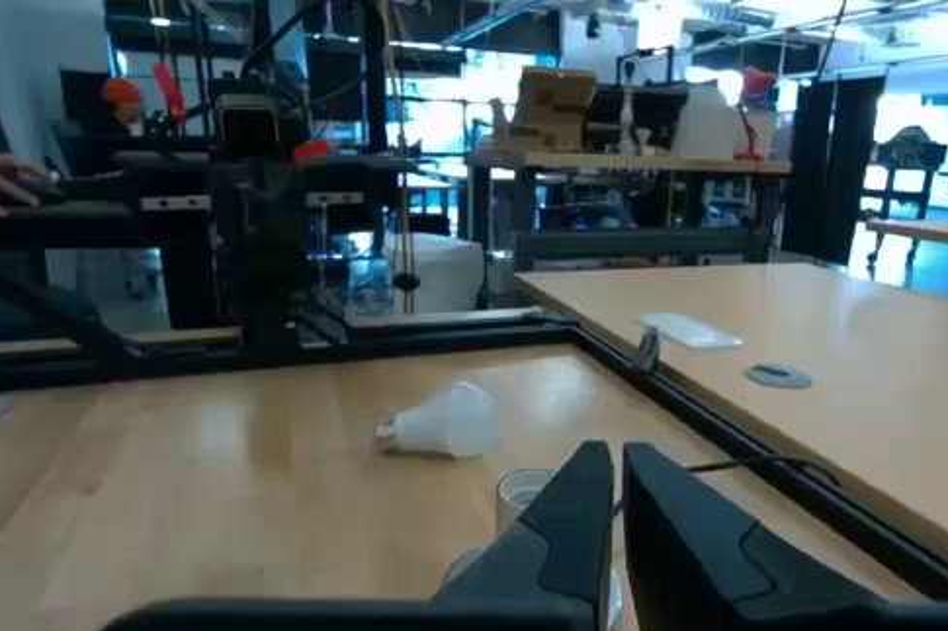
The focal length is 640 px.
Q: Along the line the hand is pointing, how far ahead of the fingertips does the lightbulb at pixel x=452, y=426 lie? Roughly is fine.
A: About 14 inches, forward only.
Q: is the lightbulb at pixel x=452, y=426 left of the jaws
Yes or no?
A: Yes
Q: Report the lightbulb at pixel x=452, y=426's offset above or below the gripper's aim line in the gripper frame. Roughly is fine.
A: The gripper should go 7 inches down.
